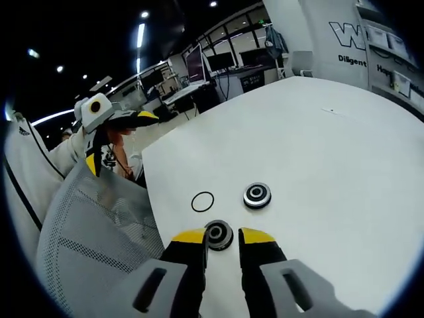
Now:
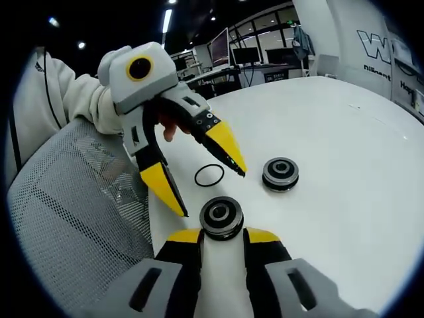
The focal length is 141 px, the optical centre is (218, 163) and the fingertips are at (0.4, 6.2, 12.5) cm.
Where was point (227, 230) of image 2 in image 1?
[221, 244]
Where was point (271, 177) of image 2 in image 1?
[250, 201]
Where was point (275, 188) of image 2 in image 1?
[254, 208]
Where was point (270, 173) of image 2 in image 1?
[249, 198]
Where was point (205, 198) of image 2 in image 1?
[202, 221]
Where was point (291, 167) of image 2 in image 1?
[264, 190]
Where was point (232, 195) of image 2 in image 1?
[222, 218]
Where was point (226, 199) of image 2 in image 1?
[218, 221]
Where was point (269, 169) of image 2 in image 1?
[247, 194]
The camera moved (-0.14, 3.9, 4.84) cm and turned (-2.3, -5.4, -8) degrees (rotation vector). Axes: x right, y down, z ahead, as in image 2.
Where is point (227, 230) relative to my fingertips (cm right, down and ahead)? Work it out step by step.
In image 1: (221, 244)
Lens distortion: too large to triangulate
Estimated depth ≈ 11.3 cm
Right of the camera ≈ 0.8 cm
Down from the camera ≈ 5.9 cm
From the fingertips = (right, down, depth) - fingertips = (0.8, 5.9, 11.3) - (0.4, 6.2, 12.5) = (0.4, -0.3, -1.2) cm
Between the fingers? yes
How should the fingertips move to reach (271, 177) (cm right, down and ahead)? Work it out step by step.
In image 1: (250, 201)
Lens distortion: small
Without the rotation = (250, 201) rotated by (2.3, 5.4, 8) degrees = (258, 201)
Parallax in y = 201 - 177 = 24 px
Pixels from centre = 201 - 163 = 38 px
Depth = (focal length * move down - pixels from centre * move ahead) / parallax = (141 * 3.9 - 38 * 4.84) / 24 = (549.9 - 183.92) / 24 = 365.98 / 24 = 15.2 cm
Right of the camera ≈ 6.0 cm
Down from the camera ≈ 1.7 cm
From the fingertips = (right, down, depth) - fingertips = (6.0, 1.7, 15.2) - (0.4, 6.2, 12.5) = (5.6, -4.5, 2.7) cm
Between the fingers? no
